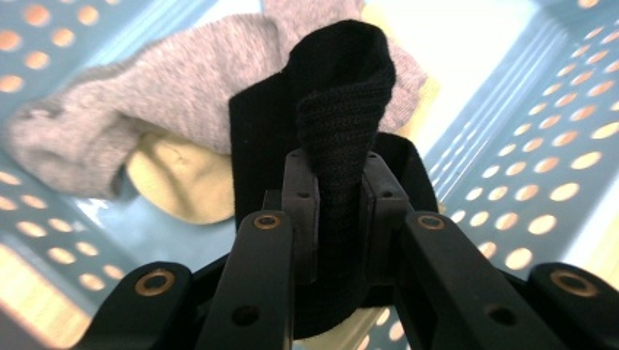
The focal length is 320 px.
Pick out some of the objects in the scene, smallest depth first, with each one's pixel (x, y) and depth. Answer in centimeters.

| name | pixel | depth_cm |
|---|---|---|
| gray sock | [78, 139] | 13.3 |
| blue plastic basket | [529, 166] | 13.8 |
| yellow sock | [190, 183] | 15.5 |
| yellow sock | [434, 89] | 17.9 |

